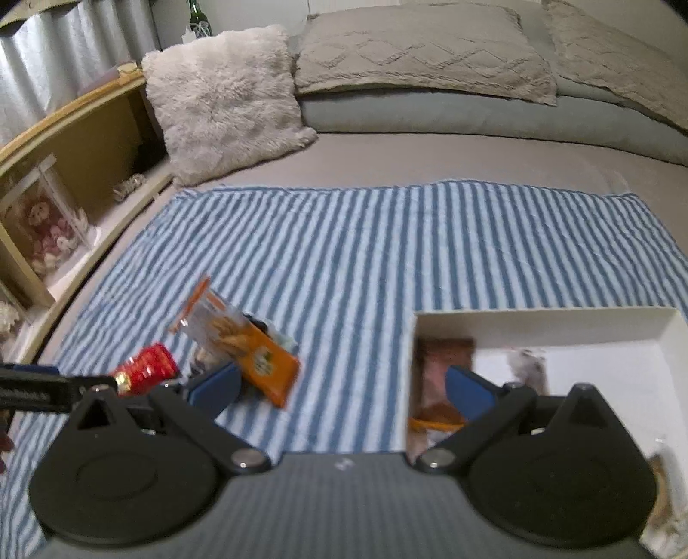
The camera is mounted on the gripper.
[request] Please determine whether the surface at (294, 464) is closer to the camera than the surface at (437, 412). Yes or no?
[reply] Yes
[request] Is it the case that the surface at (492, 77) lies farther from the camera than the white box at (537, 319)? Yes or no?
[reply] Yes
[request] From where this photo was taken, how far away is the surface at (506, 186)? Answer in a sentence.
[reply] I'd estimate 45.4 cm.
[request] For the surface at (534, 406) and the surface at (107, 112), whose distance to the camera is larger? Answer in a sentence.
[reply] The farther one is the surface at (107, 112).
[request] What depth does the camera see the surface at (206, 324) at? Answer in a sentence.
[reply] I'd estimate 24.3 cm.
